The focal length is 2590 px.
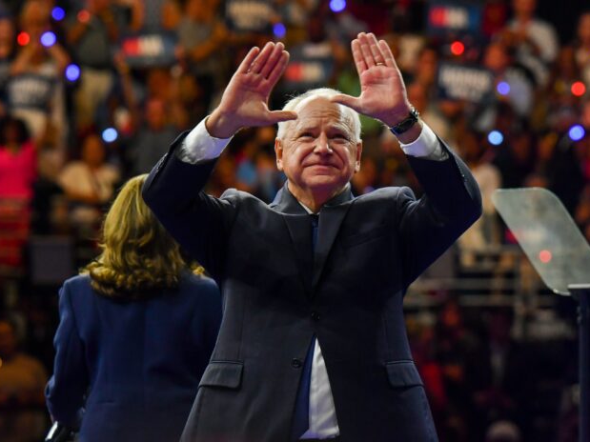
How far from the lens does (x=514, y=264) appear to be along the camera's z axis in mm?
19945

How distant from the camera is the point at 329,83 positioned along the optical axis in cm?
2206

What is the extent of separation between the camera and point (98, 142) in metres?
20.6

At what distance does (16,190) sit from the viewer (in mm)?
19933

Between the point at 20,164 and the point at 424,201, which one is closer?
the point at 424,201

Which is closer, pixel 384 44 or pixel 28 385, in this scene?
pixel 384 44

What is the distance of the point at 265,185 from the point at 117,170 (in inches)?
57.7

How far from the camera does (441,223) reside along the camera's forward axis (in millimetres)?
6635

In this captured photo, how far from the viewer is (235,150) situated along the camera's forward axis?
70.9 ft

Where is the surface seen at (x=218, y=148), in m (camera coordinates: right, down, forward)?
(-0.19, -0.19, 6.60)

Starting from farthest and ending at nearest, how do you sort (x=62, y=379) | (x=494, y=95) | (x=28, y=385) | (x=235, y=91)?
(x=494, y=95) → (x=28, y=385) → (x=62, y=379) → (x=235, y=91)

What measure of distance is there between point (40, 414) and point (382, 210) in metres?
10.6

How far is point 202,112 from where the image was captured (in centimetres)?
2196

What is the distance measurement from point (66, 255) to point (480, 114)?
18.4ft

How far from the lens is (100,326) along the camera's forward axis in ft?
28.6

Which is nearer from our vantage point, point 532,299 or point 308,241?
point 308,241

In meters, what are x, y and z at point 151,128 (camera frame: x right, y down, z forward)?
(-1.14, -0.74, 20.63)

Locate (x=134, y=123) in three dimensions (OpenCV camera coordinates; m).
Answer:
(-1.35, -0.83, 21.93)

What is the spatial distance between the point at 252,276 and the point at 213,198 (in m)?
0.30

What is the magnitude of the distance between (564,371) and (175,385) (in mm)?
9396

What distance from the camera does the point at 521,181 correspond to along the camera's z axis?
20.7 metres

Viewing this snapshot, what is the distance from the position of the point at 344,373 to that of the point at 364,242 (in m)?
0.48

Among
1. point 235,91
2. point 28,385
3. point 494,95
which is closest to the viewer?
point 235,91
